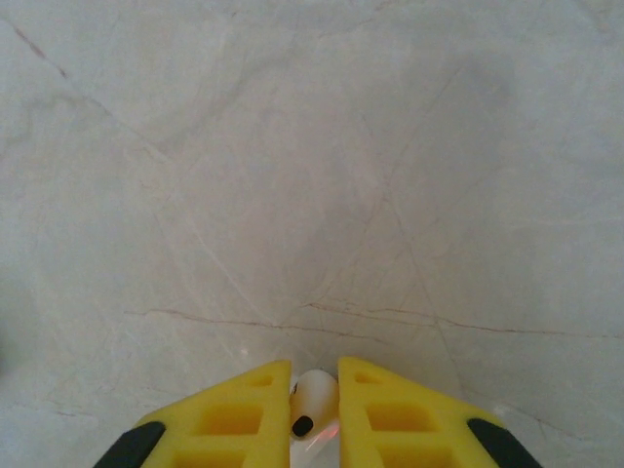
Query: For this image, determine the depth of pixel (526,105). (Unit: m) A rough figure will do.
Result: ~0.07 m
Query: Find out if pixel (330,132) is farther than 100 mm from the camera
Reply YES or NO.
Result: NO
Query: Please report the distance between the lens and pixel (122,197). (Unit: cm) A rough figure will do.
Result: ~10 cm
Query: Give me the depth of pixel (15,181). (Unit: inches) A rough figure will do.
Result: ~4 in
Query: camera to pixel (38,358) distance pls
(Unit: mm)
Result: ~125 mm
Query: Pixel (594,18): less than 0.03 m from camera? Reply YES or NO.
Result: NO
